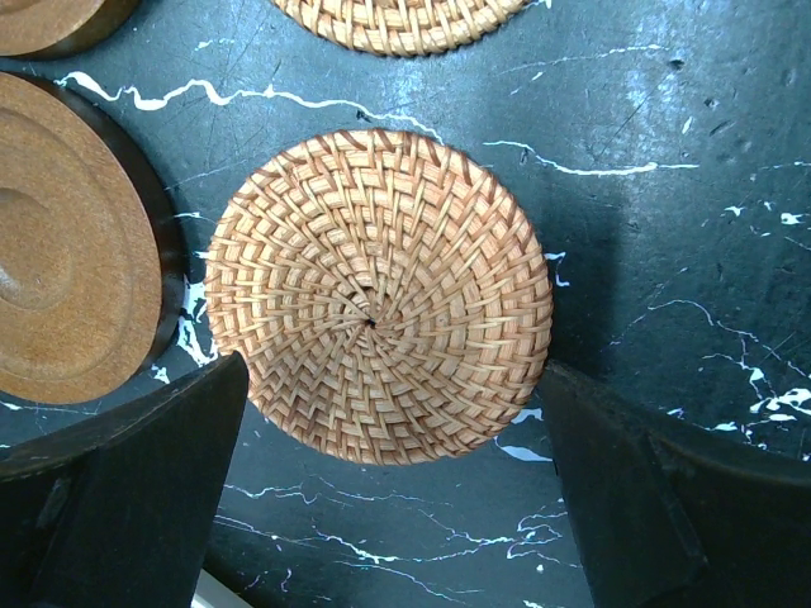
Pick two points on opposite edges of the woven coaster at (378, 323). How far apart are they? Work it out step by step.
Real span ~ 9.6 cm
Edge pixels: (378, 129), (378, 464)
Span in pixels = 464 - 129 = 335 px
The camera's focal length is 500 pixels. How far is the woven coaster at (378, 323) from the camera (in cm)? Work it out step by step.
Depth = focal length * real span / span in pixels = 500 * 9.6 / 335 = 14.3 cm
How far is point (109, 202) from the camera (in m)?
0.15
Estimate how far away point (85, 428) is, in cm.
9.1
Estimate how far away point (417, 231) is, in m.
0.13
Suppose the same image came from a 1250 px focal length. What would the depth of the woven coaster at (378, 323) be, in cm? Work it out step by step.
Depth = focal length * real span / span in pixels = 1250 * 9.6 / 335 = 35.8 cm
